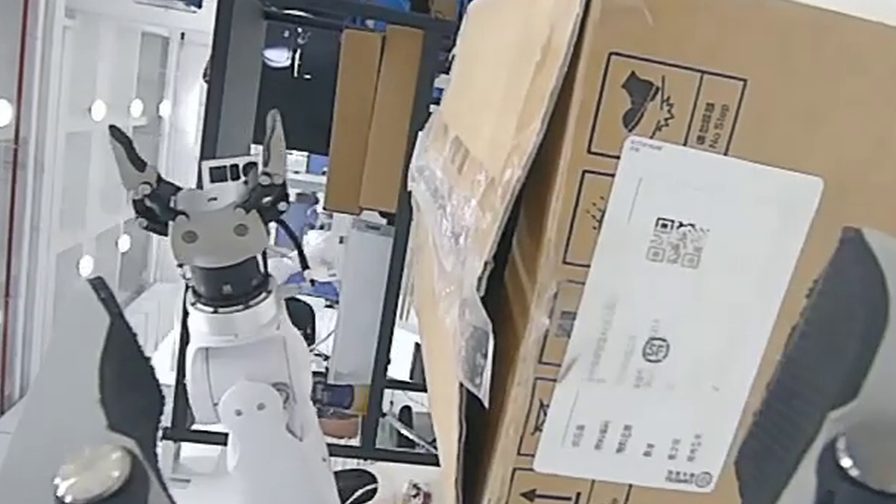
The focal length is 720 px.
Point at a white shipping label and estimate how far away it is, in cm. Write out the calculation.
Pixel: (702, 236)
Edges: (630, 484), (726, 156)
Size in pixels = √((726 - 630)² + (484 - 156)²) = 342 px
Physical size ≈ 12.6 cm
Distance from the camera = focal length · physical size / size in pixels = 720 · 12.6 / 342 = 26.5 cm
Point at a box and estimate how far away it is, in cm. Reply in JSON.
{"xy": [584, 58], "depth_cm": 22.2}
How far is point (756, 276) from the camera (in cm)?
24.9
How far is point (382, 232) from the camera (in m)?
1.178
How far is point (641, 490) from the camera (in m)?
0.268
